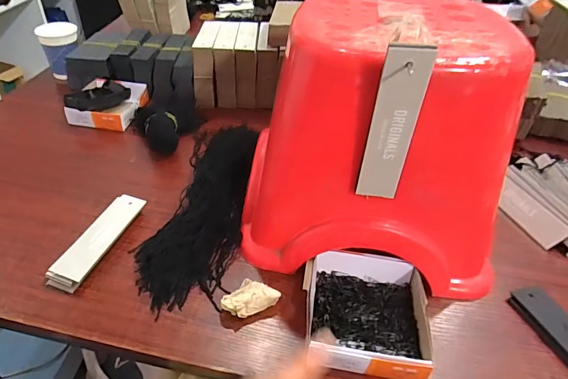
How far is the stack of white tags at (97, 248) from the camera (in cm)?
43.3
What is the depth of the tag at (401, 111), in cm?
30.4
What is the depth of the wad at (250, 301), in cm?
37.5
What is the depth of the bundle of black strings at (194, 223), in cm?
48.6
